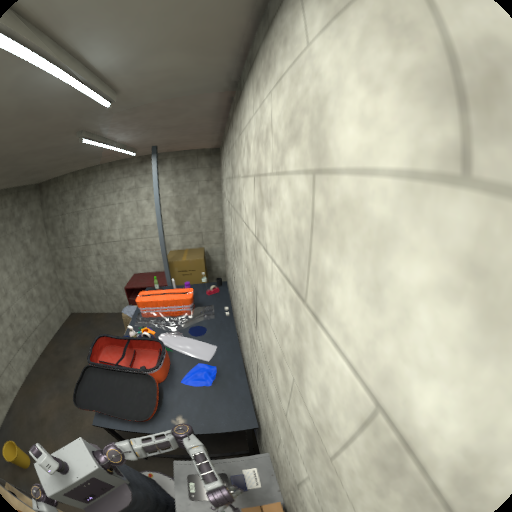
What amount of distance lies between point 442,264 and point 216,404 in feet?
4.926

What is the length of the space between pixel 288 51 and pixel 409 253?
0.380 m

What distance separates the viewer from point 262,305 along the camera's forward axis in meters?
0.672

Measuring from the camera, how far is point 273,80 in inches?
13.39

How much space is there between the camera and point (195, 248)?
3213 millimetres

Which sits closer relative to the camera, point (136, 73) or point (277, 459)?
point (136, 73)

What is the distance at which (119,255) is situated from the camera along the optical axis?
9.981ft

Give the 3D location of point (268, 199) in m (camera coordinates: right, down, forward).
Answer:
(0.030, -0.135, 0.490)

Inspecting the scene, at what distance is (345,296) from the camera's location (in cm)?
21.2

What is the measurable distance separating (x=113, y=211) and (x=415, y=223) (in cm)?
364.5

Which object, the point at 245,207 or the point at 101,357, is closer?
the point at 245,207

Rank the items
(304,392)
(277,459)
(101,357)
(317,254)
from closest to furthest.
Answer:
(317,254) → (304,392) → (277,459) → (101,357)

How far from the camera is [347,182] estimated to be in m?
0.189

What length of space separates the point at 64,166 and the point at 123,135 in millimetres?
1465

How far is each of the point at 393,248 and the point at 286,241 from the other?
10.19 inches

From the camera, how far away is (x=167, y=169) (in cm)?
277.5

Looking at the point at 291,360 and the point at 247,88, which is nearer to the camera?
the point at 291,360

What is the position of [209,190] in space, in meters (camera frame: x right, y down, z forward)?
(-0.702, -0.988, 3.025)

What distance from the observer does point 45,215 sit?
242.5cm

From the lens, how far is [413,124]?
95 mm

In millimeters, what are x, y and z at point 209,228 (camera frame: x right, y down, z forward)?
(-729, -431, 3229)

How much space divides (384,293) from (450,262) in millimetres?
70

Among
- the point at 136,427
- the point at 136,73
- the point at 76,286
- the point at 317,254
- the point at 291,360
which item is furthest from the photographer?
the point at 76,286
